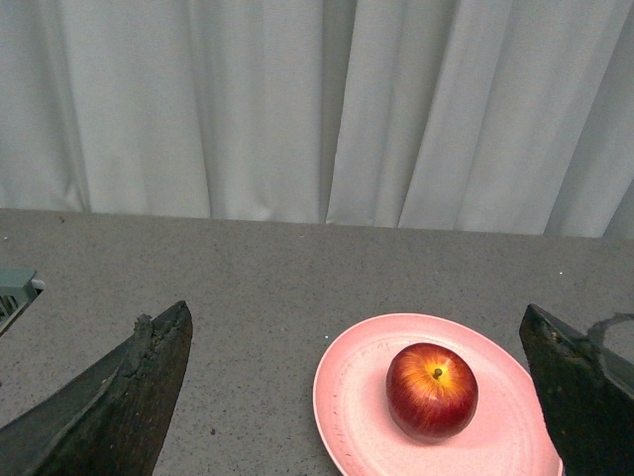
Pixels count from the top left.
Width of the apple at column 432, row 390 please. Measure in cm. 8cm
Find the depth of the apple at column 432, row 390. Measure in cm. 33cm
